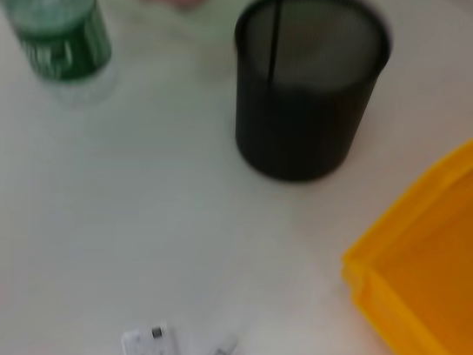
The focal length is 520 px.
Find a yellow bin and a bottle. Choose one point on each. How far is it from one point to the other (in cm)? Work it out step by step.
Yellow bin: pixel (408, 272), depth ~ 33.2 cm
Bottle: pixel (50, 7), depth ~ 32.9 cm
Gap across the image ~ 27.7 cm
Depth gap = 33.2 - 32.9 = 0.3 cm
Total distance = sqrt(gap across the image**2 + depth gap**2) = sqrt(27.7**2 + 0.3**2) = 27.7 cm
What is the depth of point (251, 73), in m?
0.298
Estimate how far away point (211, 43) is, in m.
0.436
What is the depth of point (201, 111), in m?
0.404
